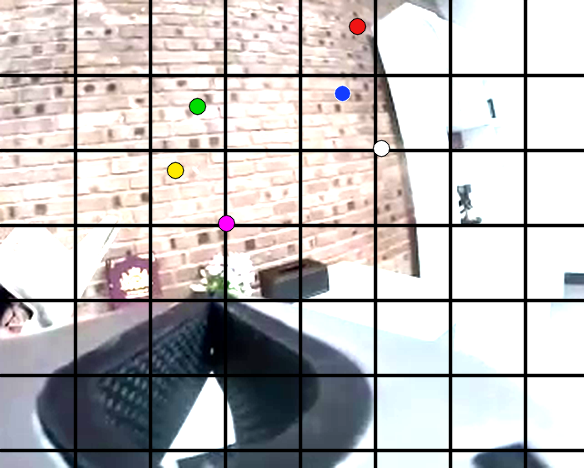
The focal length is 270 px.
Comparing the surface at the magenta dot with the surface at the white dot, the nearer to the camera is the surface at the magenta dot.
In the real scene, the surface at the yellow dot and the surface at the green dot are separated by 26.5 cm, point to point.
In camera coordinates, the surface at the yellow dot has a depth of 88.9 cm.
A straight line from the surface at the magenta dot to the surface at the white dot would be 92.8 cm long.
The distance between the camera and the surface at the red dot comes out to 134.2 cm.
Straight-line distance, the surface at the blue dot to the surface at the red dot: 51.3 cm.
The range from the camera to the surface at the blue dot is 128.3 cm.
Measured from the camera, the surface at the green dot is 90.4 cm away.
